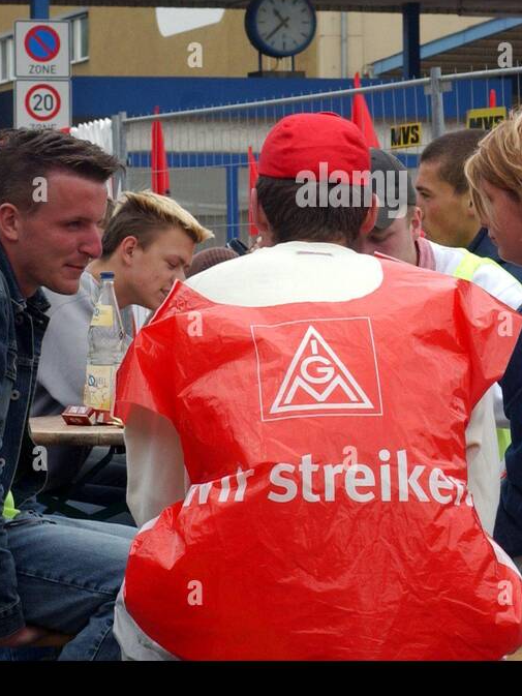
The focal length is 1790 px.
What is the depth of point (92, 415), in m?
5.77
